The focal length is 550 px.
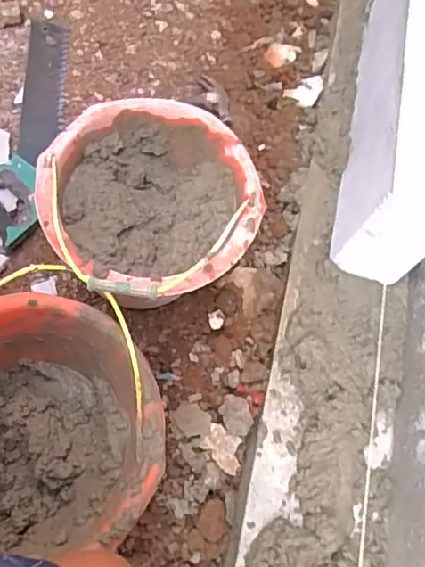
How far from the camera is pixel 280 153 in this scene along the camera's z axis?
1040 millimetres

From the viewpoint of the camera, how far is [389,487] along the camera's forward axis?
757 millimetres

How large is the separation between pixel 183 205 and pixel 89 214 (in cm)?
12.6

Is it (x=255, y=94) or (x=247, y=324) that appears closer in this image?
(x=247, y=324)

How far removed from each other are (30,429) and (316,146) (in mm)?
698

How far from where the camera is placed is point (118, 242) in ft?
2.30

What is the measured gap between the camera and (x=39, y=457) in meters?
0.61

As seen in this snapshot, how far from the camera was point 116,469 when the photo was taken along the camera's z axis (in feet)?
1.94

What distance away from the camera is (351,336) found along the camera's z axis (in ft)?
2.76

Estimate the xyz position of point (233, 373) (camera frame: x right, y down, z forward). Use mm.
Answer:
(25, 132, 818)

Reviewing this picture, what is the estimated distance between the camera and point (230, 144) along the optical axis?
776 millimetres

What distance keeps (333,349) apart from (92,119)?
46.9 centimetres

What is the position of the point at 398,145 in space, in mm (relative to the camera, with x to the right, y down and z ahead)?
(233, -177, 769)

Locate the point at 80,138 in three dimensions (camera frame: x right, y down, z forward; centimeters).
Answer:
(-18.6, -19.9, 74.5)

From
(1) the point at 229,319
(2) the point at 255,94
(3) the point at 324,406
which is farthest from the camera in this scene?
(2) the point at 255,94

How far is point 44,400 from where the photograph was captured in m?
0.66

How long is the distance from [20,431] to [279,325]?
16.22 inches

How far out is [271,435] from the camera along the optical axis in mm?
768

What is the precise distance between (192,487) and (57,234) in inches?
14.86

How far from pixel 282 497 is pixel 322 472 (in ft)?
0.20

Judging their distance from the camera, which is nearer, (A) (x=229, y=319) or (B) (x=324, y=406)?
(B) (x=324, y=406)

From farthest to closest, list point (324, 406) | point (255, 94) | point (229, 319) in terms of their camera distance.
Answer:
point (255, 94) → point (229, 319) → point (324, 406)
